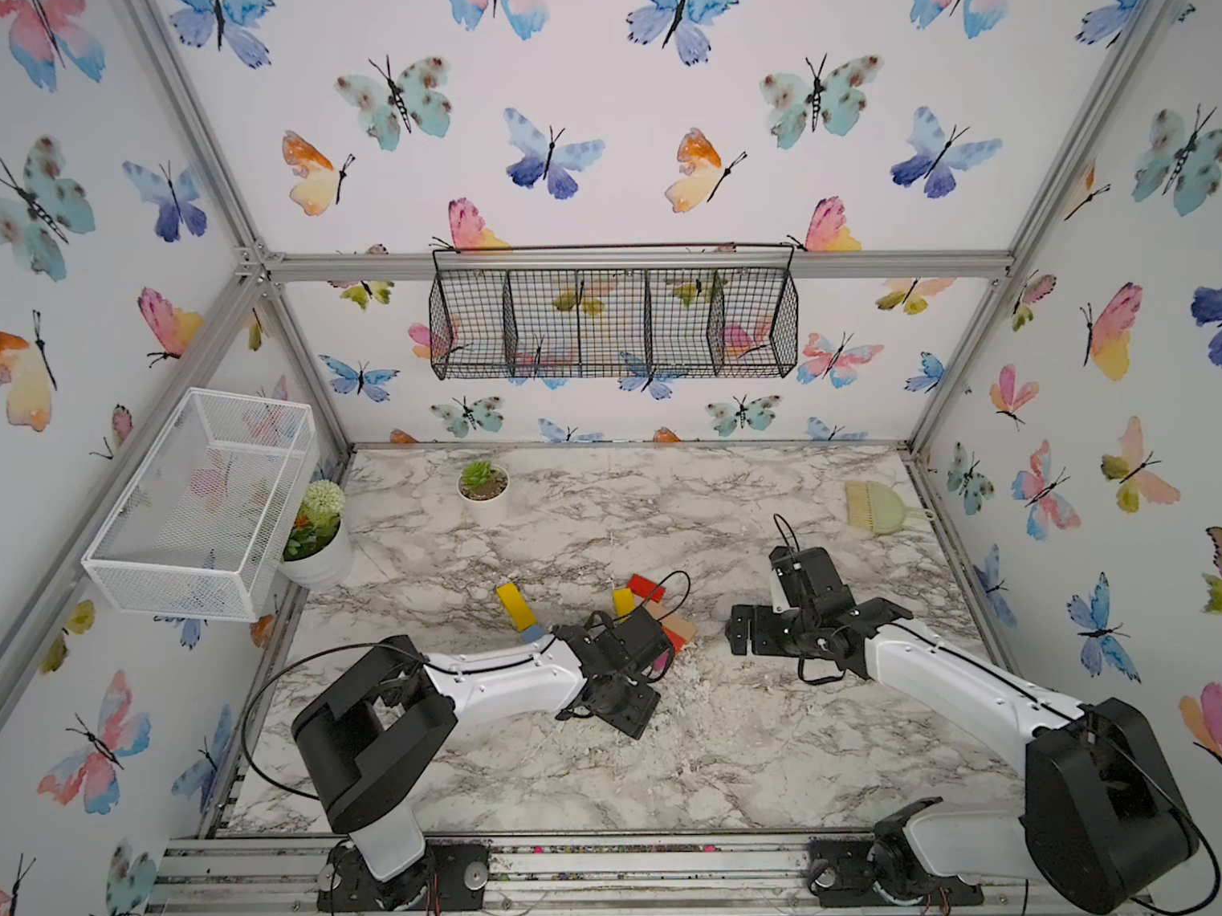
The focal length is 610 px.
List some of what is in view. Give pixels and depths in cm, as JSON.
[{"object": "yellow block long", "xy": [524, 619], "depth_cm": 98.3}, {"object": "aluminium front rail", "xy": [759, 870], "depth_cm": 76.3}, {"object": "small potted succulent", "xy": [483, 485], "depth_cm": 105.8}]
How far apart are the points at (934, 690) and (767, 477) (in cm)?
67.9
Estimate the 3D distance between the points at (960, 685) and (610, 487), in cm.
73.6
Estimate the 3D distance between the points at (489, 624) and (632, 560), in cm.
26.7
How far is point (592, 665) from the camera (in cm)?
63.7
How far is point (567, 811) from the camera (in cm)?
80.8
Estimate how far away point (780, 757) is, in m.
0.85
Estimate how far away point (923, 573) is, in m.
1.04
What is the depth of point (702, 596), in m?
1.01
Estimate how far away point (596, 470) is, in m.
1.20
